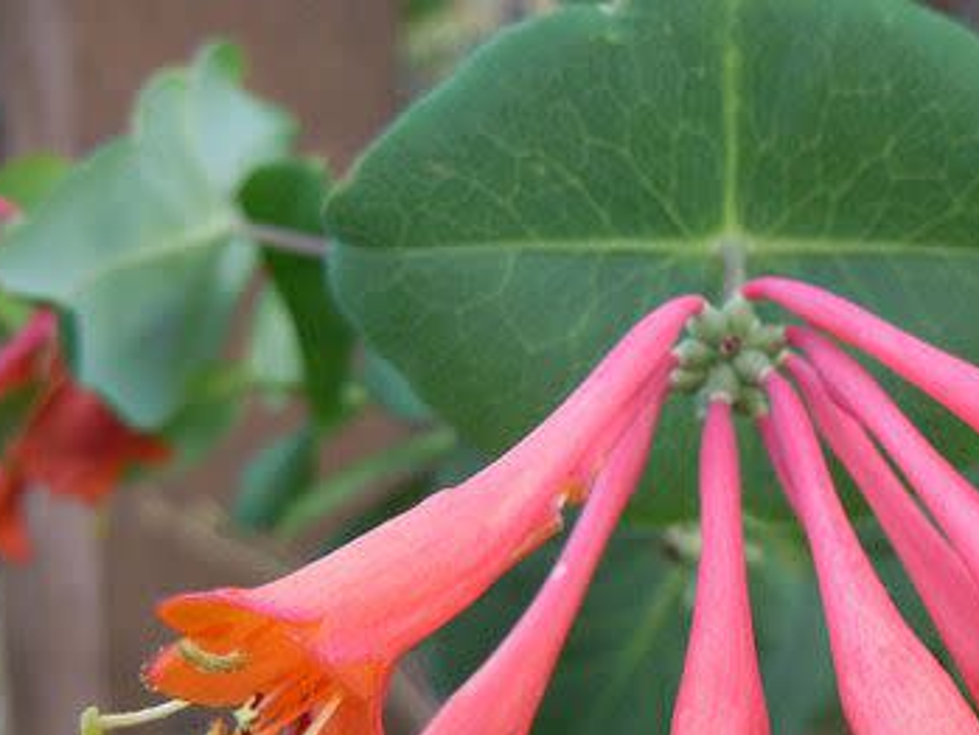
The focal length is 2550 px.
Which of the trumpet honeysuckle flower cluster at [924, 727] and the blurred green leaf at [304, 276] is at the front, depth-wise?
Answer: The trumpet honeysuckle flower cluster
distance from camera to the green leaf at [152, 237] (centimetres)?
Answer: 24.3 cm
